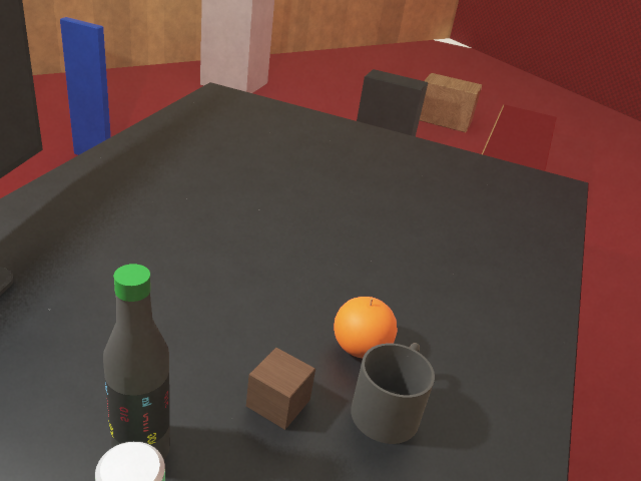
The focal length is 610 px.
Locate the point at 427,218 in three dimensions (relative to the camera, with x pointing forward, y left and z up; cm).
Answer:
(110.6, -19.0, 3.8)

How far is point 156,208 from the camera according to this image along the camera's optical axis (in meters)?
1.018

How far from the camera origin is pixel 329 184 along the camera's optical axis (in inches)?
45.84

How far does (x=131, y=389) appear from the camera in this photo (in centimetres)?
54.3

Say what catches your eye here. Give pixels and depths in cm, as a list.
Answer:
- mug (396,377): 73.5 cm
- cube (279,388): 66.0 cm
- bottle (136,366): 53.3 cm

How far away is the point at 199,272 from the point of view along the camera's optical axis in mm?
893

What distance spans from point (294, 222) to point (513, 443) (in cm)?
49.3

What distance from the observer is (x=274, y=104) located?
146.0cm

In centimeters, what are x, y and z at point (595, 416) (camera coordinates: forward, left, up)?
(173.0, -75.3, -48.3)

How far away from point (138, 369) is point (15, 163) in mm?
511

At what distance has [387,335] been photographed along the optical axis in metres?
0.756

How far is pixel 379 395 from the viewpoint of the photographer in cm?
65.3

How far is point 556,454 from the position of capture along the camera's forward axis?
70.9cm

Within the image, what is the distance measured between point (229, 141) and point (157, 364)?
0.787 metres
